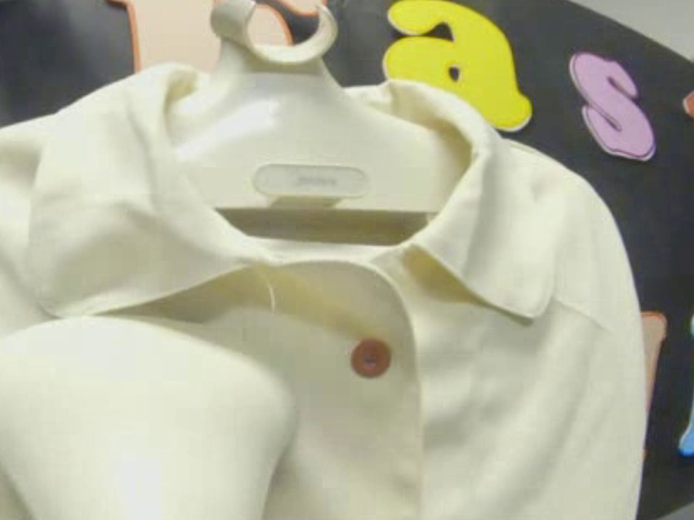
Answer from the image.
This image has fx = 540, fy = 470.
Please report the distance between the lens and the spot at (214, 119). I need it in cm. 22.4 centimetres
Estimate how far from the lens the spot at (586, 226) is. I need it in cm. 28.2 centimetres
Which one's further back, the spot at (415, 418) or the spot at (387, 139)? the spot at (387, 139)
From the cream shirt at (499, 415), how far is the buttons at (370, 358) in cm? 6.7 centimetres
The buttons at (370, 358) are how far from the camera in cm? 19.6 centimetres
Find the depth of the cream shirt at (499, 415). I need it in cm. 21.3 centimetres
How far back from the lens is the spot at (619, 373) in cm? 24.9 centimetres
